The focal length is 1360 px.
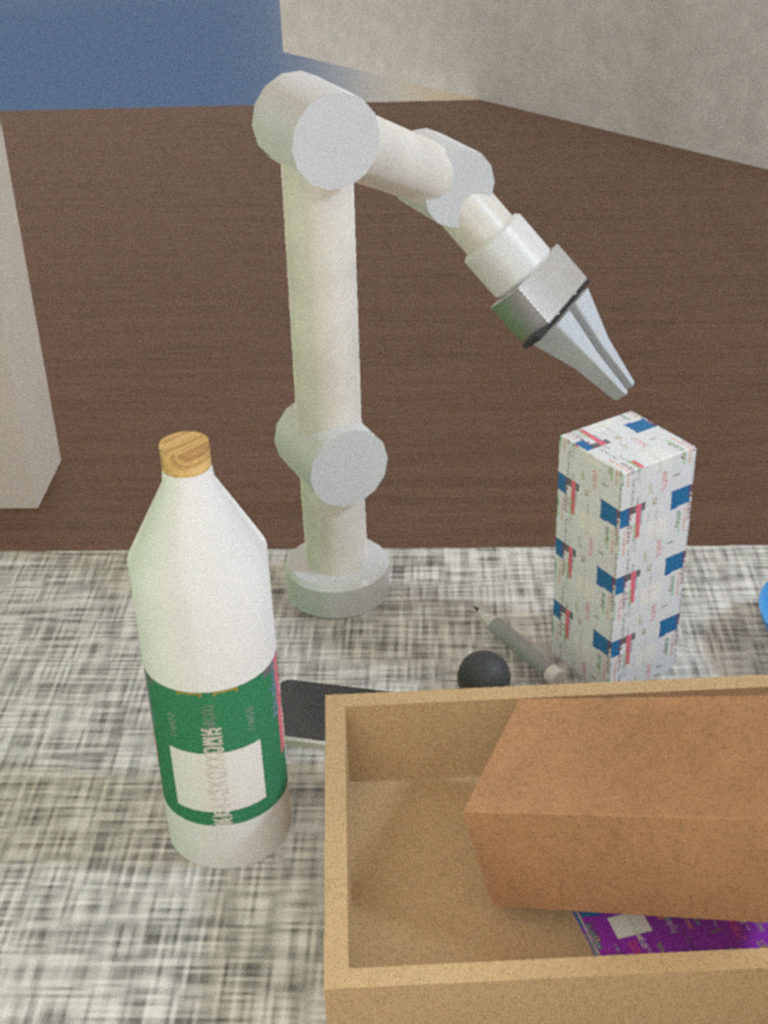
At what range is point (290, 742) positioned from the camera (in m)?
1.047

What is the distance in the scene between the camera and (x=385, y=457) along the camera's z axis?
1.133 metres

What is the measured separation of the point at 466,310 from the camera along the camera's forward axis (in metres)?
3.437

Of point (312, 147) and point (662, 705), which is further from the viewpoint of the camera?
point (312, 147)

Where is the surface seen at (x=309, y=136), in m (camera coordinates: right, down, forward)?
(-0.053, -0.268, 0.971)

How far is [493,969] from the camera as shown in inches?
30.26

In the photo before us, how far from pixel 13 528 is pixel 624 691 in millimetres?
1854

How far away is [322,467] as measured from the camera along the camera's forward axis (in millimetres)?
1109

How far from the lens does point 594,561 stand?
1.045m

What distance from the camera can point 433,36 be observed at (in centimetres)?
522.9

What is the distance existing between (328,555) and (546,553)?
22.1 cm

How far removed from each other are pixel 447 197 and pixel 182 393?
195.0 centimetres

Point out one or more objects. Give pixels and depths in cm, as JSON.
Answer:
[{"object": "marker", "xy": [523, 648], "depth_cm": 112.4}, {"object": "bottle", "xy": [210, 664], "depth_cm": 85.2}]

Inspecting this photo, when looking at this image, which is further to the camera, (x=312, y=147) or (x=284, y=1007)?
(x=312, y=147)

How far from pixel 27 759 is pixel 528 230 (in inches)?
24.66

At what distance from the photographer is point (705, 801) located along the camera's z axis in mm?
806

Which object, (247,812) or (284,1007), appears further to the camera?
(247,812)

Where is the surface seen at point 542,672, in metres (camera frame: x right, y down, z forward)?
(0.128, 0.130, 1.103)
